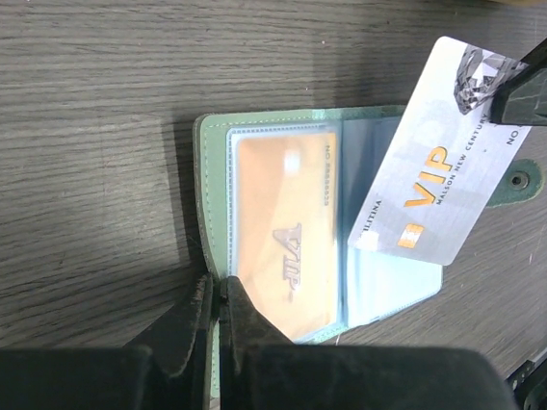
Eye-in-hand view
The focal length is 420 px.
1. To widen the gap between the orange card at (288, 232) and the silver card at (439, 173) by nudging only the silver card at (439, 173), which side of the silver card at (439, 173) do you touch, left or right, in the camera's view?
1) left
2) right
1
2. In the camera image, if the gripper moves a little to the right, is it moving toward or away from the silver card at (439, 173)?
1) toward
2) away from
1
